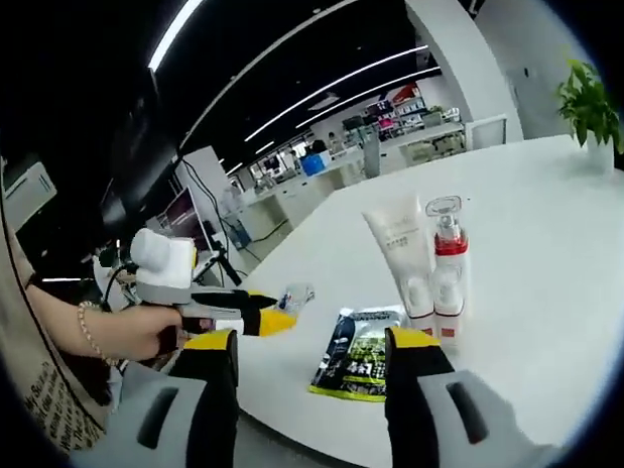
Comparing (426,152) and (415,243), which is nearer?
(415,243)

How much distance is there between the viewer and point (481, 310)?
8.11 inches

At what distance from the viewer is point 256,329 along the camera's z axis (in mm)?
211

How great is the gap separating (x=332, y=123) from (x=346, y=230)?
5.416m

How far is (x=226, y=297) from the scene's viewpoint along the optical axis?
0.829 ft

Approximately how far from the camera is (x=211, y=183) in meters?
3.976

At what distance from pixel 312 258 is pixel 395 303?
330 millimetres

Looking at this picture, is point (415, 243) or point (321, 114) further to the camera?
point (321, 114)

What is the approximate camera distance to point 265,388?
26.2 centimetres

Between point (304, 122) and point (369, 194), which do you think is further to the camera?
point (304, 122)

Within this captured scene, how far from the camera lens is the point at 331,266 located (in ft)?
1.703

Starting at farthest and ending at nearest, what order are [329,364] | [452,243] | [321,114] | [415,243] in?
[321,114], [329,364], [415,243], [452,243]

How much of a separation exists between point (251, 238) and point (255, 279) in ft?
10.975

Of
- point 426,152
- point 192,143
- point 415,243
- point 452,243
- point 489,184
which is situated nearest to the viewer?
point 452,243

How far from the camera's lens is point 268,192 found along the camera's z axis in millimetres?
3564

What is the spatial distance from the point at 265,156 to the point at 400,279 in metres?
5.693

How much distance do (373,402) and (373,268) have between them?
0.927ft

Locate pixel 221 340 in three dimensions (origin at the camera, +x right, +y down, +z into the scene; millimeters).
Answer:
(-44, 52, 88)

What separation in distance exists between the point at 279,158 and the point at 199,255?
509.6 cm

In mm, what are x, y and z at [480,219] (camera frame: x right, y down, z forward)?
(377, -34, 365)

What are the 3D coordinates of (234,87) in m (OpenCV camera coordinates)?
(-1.282, -2.447, 2.741)

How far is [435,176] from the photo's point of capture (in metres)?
0.723

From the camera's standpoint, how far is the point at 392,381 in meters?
0.068
